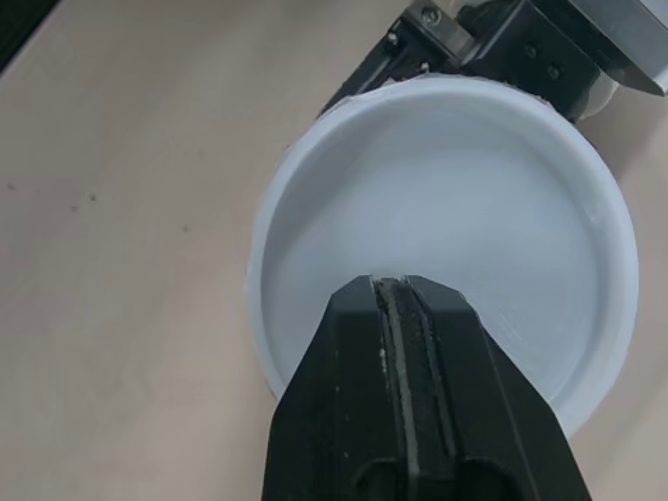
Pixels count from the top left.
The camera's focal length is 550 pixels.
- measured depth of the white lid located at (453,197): 10.1 centimetres
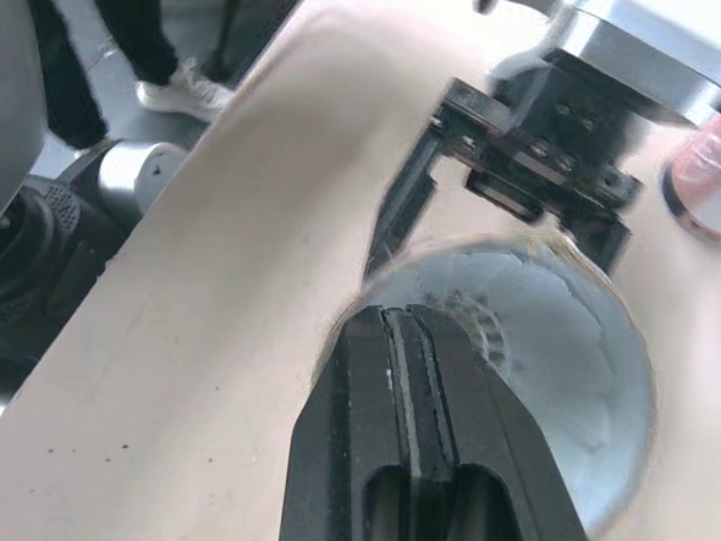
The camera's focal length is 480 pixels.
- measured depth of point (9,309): 29.9 centimetres
